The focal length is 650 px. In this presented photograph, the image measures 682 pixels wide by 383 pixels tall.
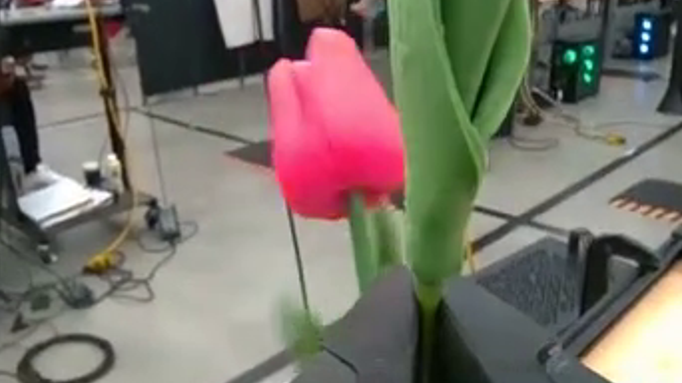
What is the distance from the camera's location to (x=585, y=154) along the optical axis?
12.420ft

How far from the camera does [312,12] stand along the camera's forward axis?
5.813 meters

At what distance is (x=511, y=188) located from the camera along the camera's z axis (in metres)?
3.362

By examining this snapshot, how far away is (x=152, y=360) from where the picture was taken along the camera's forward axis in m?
2.158

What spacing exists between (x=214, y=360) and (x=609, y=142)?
9.666ft

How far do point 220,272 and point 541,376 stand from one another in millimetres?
2720

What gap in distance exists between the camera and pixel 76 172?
3.607 m

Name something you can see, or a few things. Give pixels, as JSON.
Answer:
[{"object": "folded leaf", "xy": [445, 30]}]

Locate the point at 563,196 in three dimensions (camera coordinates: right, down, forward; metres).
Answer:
(1.119, 0.025, 3.212)

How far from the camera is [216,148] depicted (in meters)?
4.318

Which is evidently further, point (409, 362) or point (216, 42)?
point (216, 42)

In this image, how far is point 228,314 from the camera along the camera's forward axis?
2404 mm

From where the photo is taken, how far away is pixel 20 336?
232.9 centimetres

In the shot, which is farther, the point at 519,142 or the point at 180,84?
the point at 180,84

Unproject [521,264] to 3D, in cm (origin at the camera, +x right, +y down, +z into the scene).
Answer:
(37.4, 15.0, 132.3)

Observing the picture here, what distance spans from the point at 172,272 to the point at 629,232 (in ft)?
6.521

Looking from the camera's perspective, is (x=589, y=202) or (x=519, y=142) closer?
(x=589, y=202)

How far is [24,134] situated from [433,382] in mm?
3695
